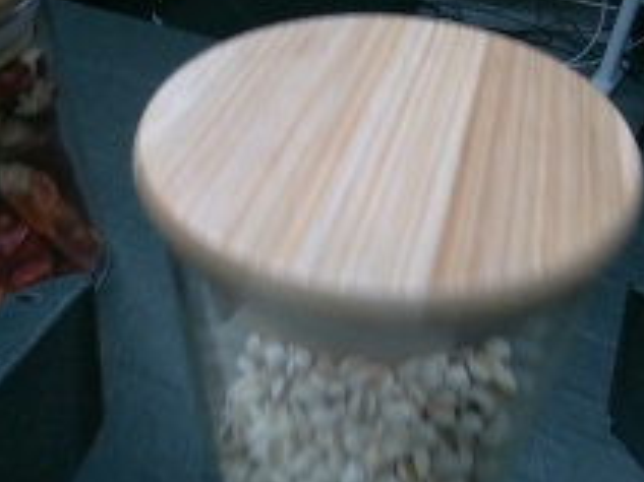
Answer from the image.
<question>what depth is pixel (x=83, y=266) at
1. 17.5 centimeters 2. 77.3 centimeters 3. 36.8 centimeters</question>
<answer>1.</answer>
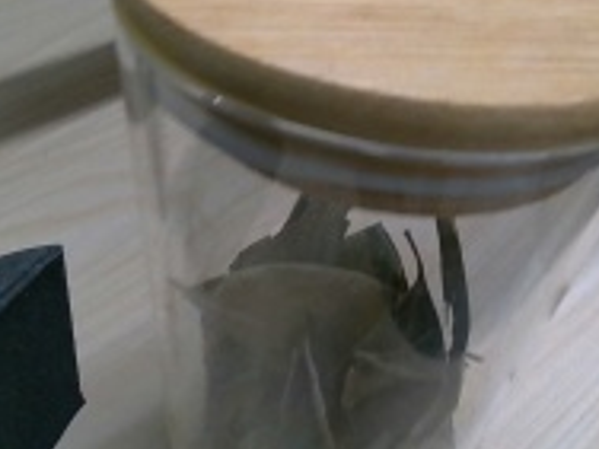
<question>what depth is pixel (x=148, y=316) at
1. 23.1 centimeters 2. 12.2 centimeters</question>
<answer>1.</answer>
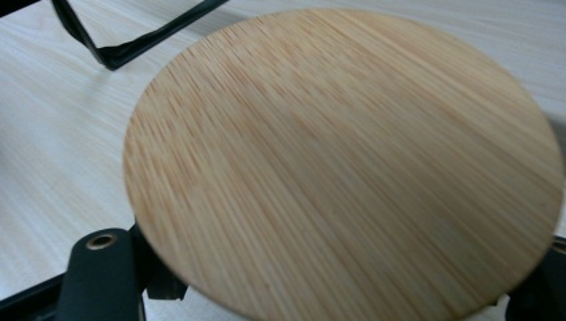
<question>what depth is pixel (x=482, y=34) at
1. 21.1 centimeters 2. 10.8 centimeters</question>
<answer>1.</answer>
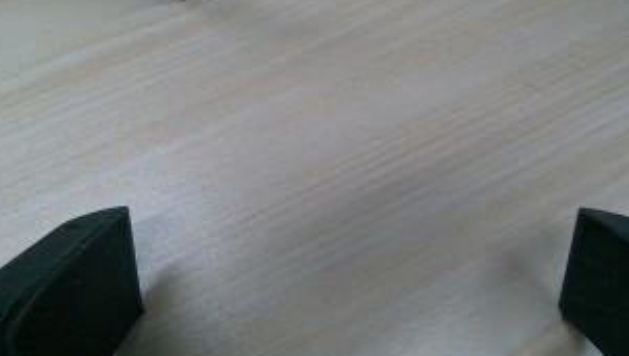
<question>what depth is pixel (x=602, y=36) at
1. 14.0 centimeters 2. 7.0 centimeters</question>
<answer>1.</answer>
